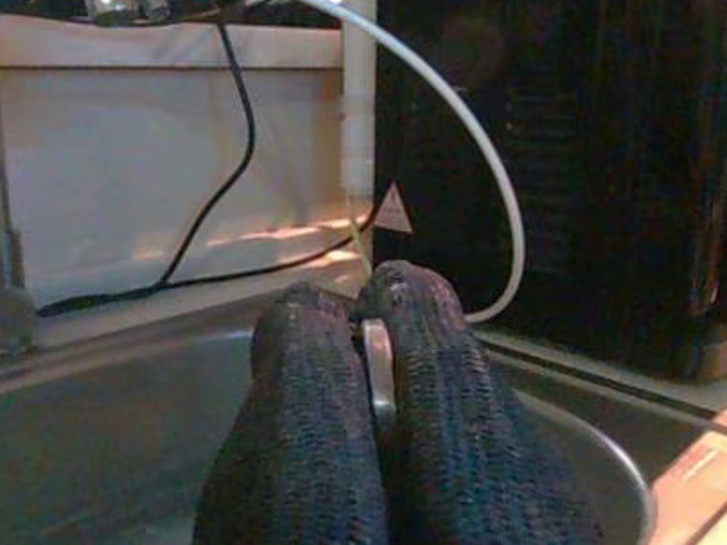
Prompt: what depth is point (149, 321) at
Response: 56.0 centimeters.

Prompt: Which sits closer to the camera, point (388, 233) or point (60, 94), in this frame?
Response: Point (60, 94).

Prompt: Need the camera-distance difference: point (43, 524) minus point (250, 449).
Response: 42.0 centimeters.

Prompt: What's the camera depth reading for point (726, 389)?
Response: 49.7 centimeters.

Prompt: What's the depth of point (264, 400) in this frame?
Response: 7.2 centimeters.

